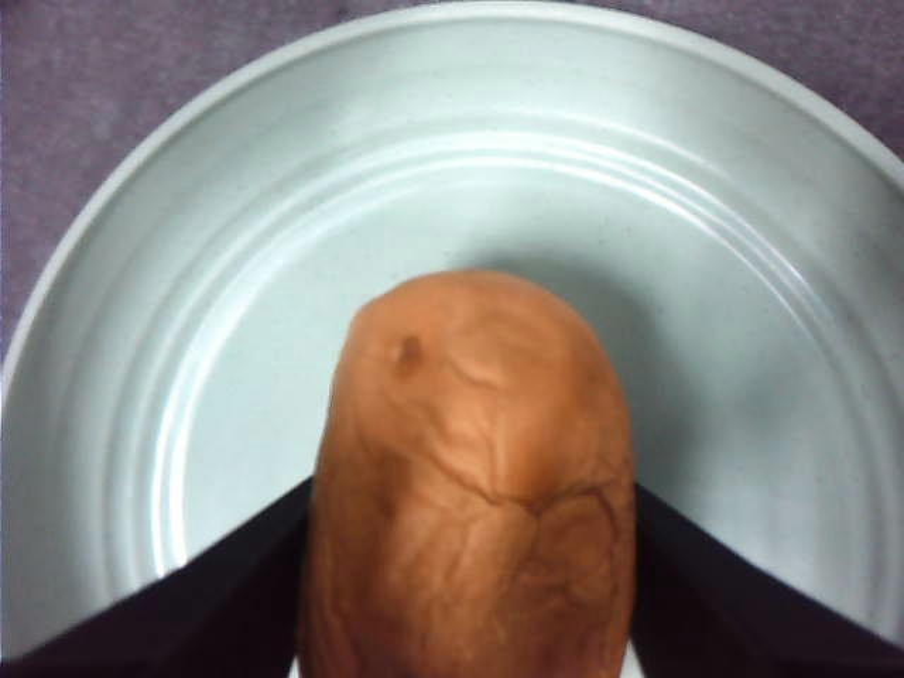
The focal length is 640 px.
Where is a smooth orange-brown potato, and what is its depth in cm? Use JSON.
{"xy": [472, 530], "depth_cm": 7.9}
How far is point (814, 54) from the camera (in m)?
0.130
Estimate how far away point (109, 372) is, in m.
0.140
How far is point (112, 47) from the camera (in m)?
0.161
